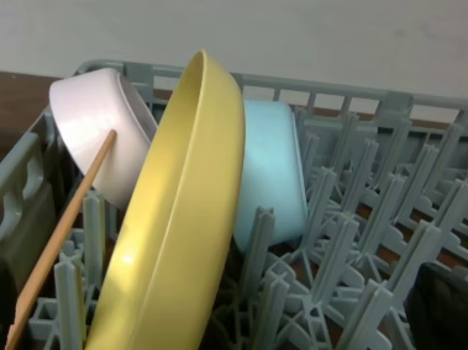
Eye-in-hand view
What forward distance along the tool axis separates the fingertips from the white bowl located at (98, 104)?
19.9 cm
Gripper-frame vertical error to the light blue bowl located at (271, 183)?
Down 5.6 cm
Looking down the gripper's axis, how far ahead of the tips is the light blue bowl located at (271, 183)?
15.6 cm
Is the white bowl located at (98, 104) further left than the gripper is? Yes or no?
Yes
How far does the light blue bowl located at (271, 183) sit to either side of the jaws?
Right 3.9 cm
